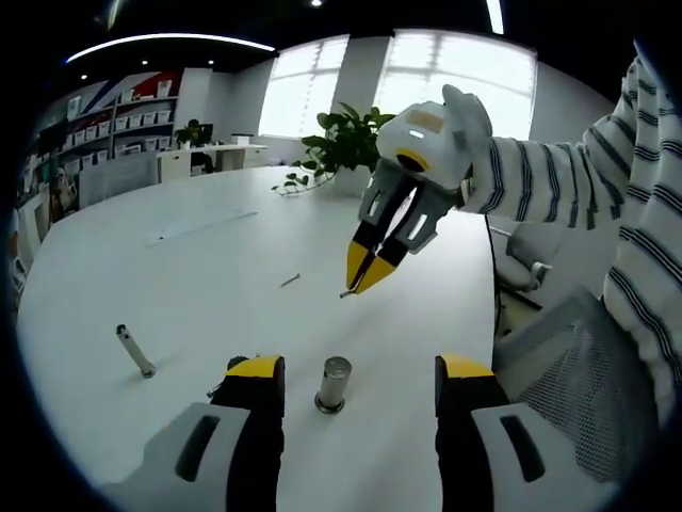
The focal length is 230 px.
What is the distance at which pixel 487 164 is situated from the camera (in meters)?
0.194

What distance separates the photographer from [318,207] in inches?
25.41

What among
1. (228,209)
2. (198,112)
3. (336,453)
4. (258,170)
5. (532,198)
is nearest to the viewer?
(336,453)

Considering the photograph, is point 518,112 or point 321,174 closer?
point 321,174

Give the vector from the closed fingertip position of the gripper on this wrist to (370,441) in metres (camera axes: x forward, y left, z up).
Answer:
(0.032, -0.009, -0.096)

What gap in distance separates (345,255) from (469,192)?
0.262 metres

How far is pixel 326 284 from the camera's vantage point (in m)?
0.334

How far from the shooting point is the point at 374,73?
205.9cm

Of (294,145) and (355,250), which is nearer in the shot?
(355,250)

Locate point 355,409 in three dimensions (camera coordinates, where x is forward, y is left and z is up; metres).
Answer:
(0.175, 0.000, -0.136)

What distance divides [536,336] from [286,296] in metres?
0.350

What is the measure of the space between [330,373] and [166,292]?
260 mm

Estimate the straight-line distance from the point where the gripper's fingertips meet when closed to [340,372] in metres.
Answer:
0.036

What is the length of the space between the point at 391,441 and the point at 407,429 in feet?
0.066

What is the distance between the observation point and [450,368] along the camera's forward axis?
0.300 feet

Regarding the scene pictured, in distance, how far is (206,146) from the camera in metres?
2.461

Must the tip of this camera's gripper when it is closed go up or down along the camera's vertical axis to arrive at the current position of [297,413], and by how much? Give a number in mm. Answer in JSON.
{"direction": "down", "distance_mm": 74}

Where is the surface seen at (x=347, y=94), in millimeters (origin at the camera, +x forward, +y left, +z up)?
(2333, 94, 2127)

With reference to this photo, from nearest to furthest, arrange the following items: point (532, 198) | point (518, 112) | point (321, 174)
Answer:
1. point (532, 198)
2. point (321, 174)
3. point (518, 112)

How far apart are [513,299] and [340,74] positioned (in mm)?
3437

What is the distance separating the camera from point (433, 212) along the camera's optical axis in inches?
7.44

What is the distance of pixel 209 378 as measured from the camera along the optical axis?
0.524ft

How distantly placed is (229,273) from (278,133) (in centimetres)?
380.4

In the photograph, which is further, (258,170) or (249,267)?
(258,170)

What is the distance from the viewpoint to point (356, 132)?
0.723 meters

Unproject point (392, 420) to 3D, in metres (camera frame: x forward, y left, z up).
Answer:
(0.168, -0.034, -0.148)

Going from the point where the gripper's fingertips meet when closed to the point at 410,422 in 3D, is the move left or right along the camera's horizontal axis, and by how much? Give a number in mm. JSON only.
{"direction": "right", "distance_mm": 49}
